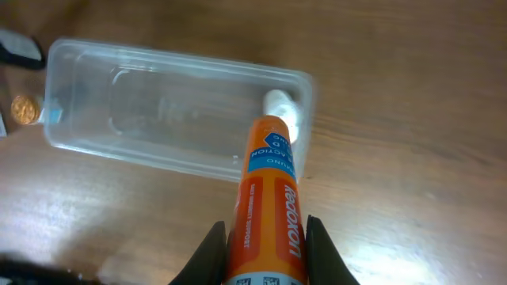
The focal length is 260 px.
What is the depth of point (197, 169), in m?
0.402
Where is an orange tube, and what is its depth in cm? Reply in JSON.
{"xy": [266, 258], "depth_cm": 6.8}
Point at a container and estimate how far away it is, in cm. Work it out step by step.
Position in the image: (159, 109)
Edge pixels: (169, 168), (185, 55)
Span in the image = sqrt((185 - 169)^2 + (168 - 55)^2) = 114 px
Real span ≈ 17.8 cm
Distance from the camera = focal length * real span / span in the image = 260 * 17.8 / 114 = 40.6 cm
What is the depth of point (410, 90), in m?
0.358
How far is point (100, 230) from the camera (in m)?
0.431
